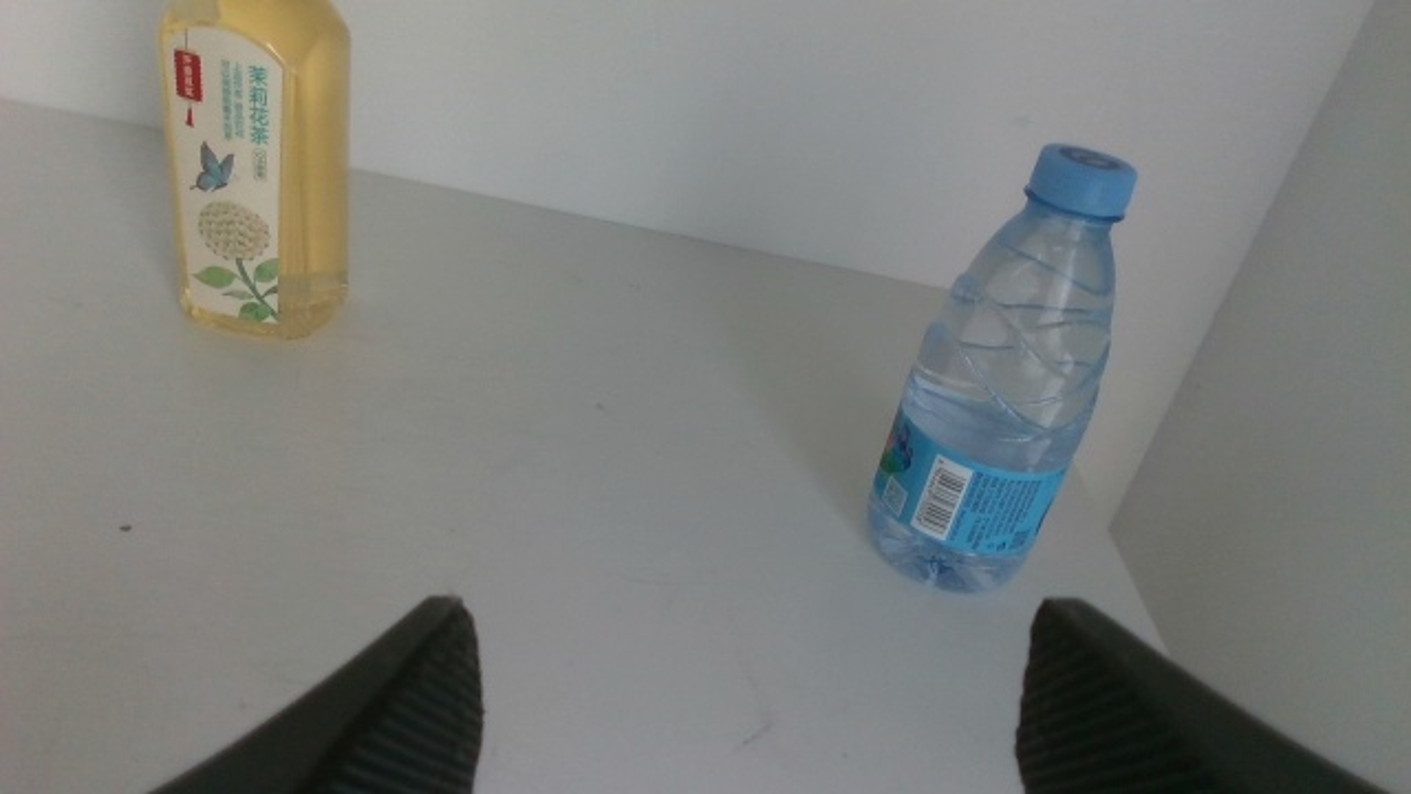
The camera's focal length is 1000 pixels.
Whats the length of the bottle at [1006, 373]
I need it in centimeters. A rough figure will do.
About 17 centimetres.
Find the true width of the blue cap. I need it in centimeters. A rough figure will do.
About 3 centimetres, judging by the image.
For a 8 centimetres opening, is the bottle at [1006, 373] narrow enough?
yep
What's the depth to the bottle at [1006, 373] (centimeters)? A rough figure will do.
It's roughly 35 centimetres from the lens.
